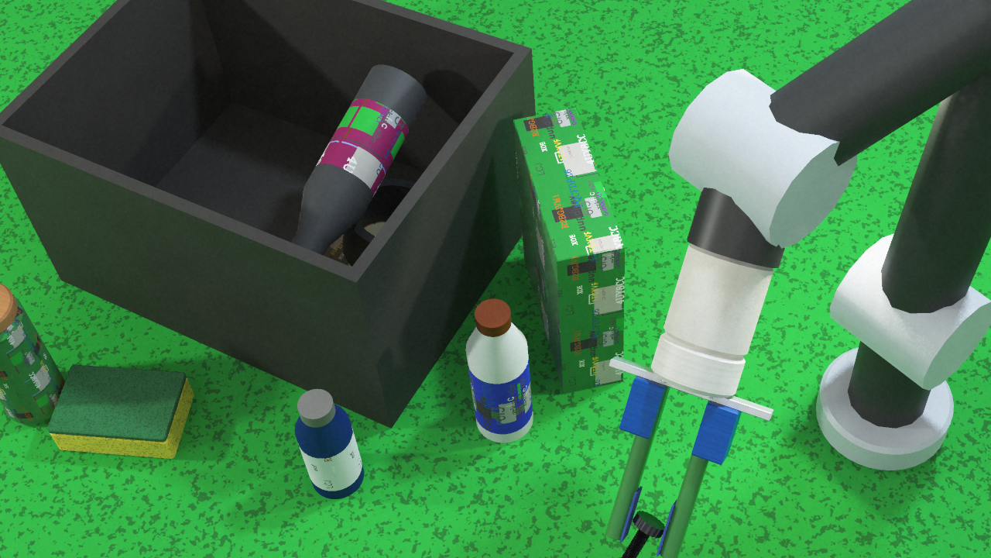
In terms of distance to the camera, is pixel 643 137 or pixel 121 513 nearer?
pixel 121 513

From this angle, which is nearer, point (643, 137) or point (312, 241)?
point (312, 241)

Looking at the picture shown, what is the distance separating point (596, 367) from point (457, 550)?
21.0 cm

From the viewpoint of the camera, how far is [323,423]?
44.13 inches

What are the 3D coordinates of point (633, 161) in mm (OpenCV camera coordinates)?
(147, -125, 1429)

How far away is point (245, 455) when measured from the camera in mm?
1236

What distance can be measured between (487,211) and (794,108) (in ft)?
1.403

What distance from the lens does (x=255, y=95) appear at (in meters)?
1.491

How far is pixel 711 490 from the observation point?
1.182 meters

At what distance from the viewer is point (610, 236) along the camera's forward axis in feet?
3.641

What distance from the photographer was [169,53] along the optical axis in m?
1.390

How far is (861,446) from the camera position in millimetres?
1163

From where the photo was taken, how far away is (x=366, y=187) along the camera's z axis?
4.035 feet

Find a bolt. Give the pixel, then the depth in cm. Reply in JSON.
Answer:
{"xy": [645, 531], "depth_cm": 97.8}

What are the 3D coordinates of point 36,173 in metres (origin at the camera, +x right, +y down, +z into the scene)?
(-0.416, -0.095, 1.220)

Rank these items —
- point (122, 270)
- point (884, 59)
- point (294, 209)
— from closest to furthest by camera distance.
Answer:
point (884, 59)
point (122, 270)
point (294, 209)

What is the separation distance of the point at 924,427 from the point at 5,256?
0.929 metres

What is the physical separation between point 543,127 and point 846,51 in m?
0.357
